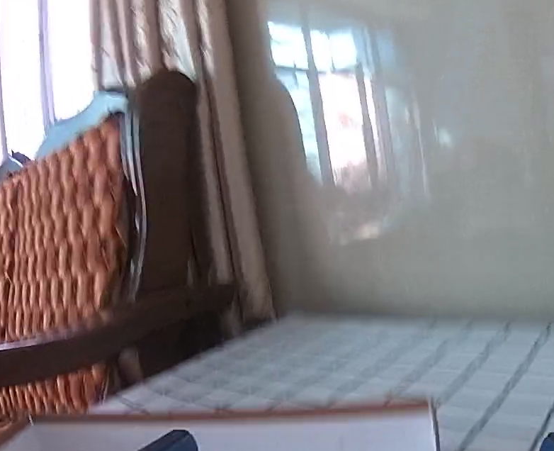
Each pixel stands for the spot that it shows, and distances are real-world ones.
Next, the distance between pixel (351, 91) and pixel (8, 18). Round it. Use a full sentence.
Measured point to point, pixel (351, 91) and pixel (8, 18) are 70 inches apart.
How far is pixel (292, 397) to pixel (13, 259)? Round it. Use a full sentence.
Going straight from pixel (292, 397) to pixel (13, 259) covers 34 inches.
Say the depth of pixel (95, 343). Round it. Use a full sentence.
The camera sees pixel (95, 343) at a depth of 24 inches.
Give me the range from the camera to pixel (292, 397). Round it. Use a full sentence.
Pixel (292, 397) appears at a camera distance of 19 inches.
